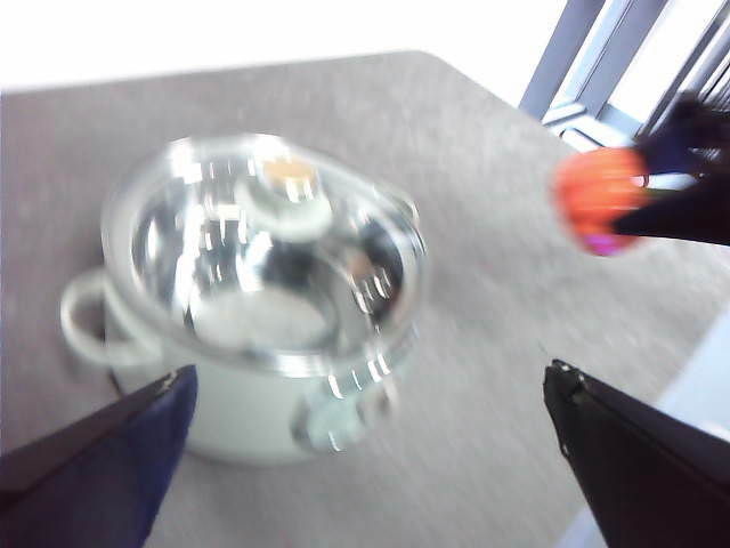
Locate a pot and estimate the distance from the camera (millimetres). (251, 332), 487mm
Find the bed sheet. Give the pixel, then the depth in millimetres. I don't see the bed sheet anywhere in the frame.
